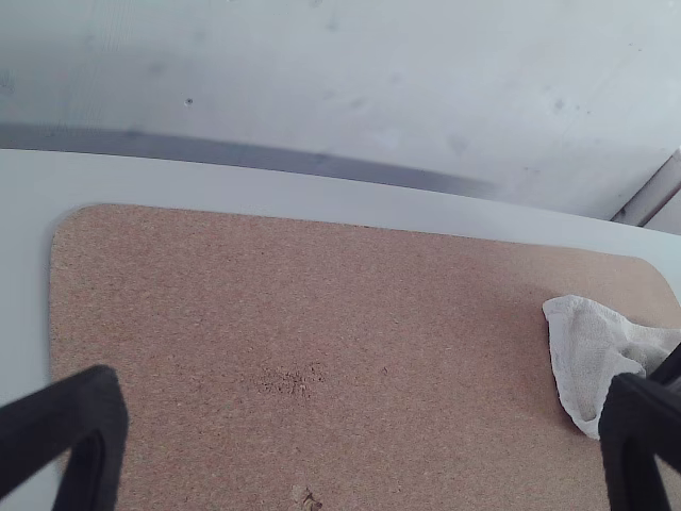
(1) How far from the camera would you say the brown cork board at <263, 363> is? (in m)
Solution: Approx. 0.307 m.
